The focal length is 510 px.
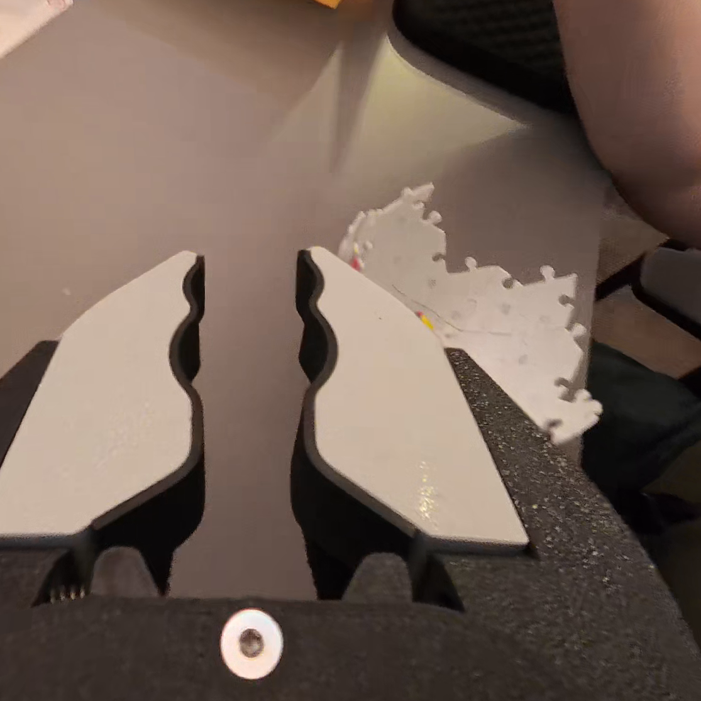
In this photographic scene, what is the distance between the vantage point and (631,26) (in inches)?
12.72

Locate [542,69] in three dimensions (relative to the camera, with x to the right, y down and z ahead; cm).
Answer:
(14.1, -21.8, 39.6)

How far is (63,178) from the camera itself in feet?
0.85

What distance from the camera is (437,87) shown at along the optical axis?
0.38m

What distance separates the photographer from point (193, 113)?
304mm

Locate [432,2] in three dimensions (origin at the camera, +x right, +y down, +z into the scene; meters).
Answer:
(0.061, -0.279, 0.388)

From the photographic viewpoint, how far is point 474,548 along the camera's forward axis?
7.0cm

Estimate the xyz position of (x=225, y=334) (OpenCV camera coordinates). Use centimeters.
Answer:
(-7.0, -1.1, 26.6)

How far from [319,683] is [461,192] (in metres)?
0.34

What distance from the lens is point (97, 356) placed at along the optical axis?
0.08 m

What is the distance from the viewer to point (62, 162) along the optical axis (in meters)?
0.26

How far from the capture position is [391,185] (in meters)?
0.34

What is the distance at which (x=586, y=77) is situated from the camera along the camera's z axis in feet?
1.17
